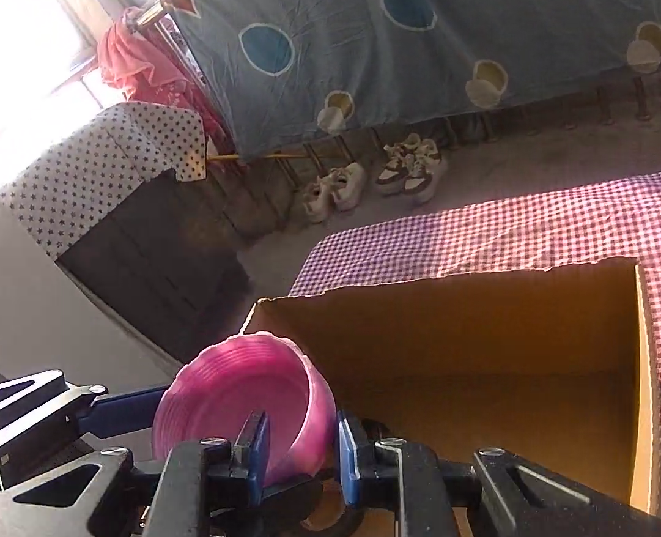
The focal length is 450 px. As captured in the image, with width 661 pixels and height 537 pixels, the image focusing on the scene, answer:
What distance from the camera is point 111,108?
108.0 cm

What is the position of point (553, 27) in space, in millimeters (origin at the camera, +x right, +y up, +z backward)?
(646, 706, -1077)

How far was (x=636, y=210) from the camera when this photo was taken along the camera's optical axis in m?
0.364

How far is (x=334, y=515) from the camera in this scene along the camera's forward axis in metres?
0.296

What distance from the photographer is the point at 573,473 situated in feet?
0.797

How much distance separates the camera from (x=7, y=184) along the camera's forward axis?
836mm

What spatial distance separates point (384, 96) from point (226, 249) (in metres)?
0.719

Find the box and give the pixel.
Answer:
[489,348]

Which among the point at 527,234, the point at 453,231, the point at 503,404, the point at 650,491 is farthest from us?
the point at 453,231

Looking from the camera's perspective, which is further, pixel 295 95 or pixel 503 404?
pixel 295 95

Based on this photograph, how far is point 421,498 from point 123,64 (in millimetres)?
1846

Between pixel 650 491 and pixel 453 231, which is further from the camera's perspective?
pixel 453 231

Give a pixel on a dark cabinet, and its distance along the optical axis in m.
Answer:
[159, 250], 1.186 m

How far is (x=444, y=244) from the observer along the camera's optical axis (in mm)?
486

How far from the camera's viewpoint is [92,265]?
1.006 m

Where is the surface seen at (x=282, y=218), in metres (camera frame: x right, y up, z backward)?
(-0.178, 0.189, -1.715)

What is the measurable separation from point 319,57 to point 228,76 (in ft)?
1.176

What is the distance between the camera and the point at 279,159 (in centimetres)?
179.7

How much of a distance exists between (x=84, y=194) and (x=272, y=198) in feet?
2.890
